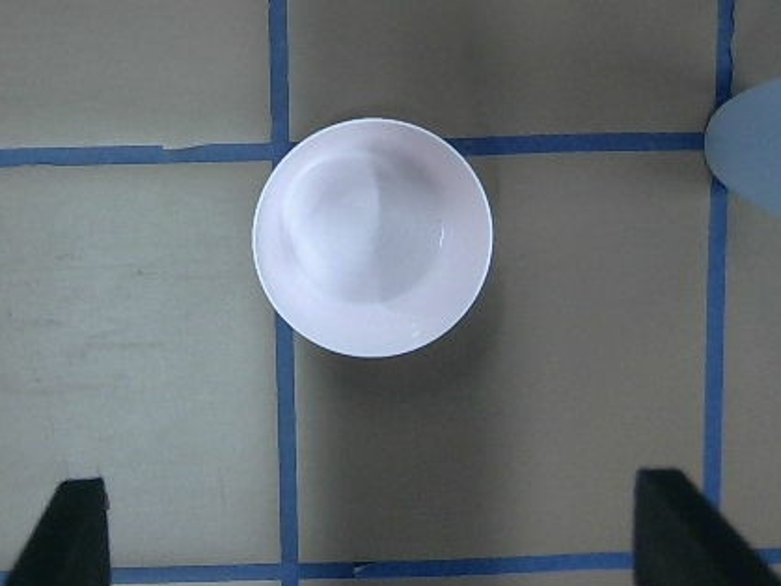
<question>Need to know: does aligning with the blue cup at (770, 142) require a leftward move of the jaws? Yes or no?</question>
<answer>no</answer>
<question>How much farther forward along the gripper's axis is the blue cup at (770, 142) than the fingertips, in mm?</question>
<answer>about 231 mm</answer>
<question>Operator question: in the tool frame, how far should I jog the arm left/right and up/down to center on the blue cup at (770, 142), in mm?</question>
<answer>195 mm right / 50 mm up</answer>
